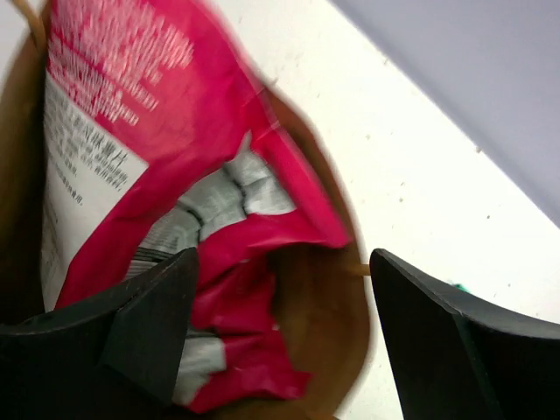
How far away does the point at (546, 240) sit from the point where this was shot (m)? 0.642m.
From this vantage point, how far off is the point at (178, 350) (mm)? 122mm.
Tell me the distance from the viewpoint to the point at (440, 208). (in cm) 55.2cm.
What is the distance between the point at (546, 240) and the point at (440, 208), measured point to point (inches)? 10.4in.
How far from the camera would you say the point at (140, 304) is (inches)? 3.5in.
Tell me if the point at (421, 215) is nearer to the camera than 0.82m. Yes.
